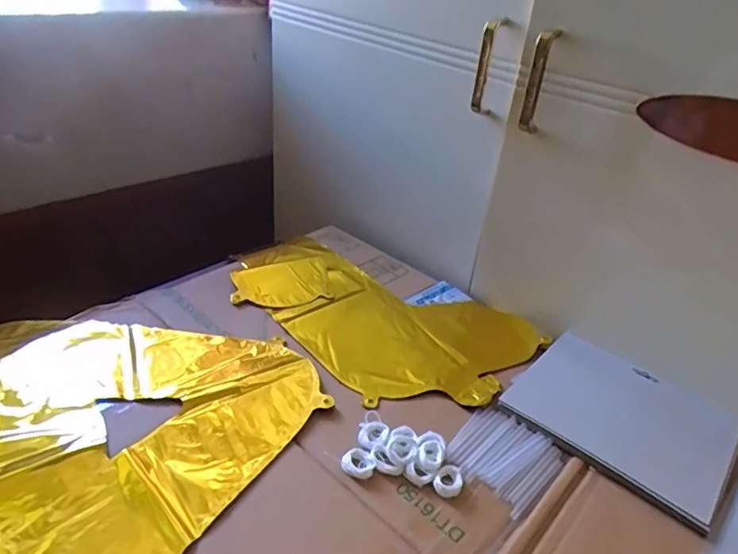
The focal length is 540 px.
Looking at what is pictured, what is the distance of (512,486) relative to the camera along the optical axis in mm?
464

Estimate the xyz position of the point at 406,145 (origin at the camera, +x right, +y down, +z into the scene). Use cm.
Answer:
(7.7, -26.9, 111.1)

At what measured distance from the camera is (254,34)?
1.121 m

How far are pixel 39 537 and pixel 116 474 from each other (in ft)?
0.208

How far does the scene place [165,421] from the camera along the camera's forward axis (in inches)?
19.04

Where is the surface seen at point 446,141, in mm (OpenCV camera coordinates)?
(160, -280, 1121)

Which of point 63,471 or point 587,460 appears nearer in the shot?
point 63,471

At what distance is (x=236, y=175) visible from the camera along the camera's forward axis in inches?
42.97

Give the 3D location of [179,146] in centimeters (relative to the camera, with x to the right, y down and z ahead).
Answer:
(-47.0, -32.4, 134.5)

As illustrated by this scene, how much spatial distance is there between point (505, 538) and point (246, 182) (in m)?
0.861

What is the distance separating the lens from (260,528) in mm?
412

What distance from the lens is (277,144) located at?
3.432ft

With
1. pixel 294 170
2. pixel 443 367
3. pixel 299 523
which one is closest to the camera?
pixel 299 523

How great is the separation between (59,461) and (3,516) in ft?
0.166

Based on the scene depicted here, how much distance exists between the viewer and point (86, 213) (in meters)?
0.949

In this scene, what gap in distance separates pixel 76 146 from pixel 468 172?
2.564ft

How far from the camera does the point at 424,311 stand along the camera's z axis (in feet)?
2.269

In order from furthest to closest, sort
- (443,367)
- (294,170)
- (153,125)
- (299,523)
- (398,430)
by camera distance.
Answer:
(153,125), (294,170), (443,367), (398,430), (299,523)

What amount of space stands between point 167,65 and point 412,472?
942 millimetres

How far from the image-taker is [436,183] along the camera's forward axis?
1.181 meters

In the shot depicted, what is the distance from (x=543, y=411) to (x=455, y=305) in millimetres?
168

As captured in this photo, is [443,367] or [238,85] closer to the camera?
[443,367]

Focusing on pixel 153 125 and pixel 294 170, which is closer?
pixel 294 170
